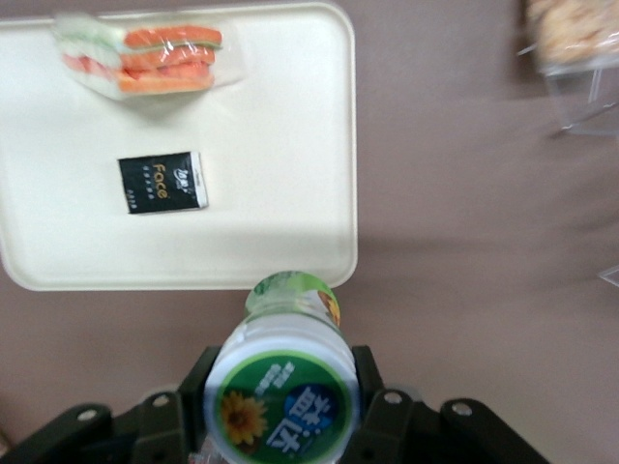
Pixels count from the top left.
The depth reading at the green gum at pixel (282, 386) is 12 cm.
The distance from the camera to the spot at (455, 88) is 34 cm.
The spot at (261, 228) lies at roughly 38 cm from the camera.
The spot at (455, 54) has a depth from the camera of 33 cm.
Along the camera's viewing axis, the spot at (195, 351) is 42 cm out.
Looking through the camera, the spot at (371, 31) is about 33 cm away.
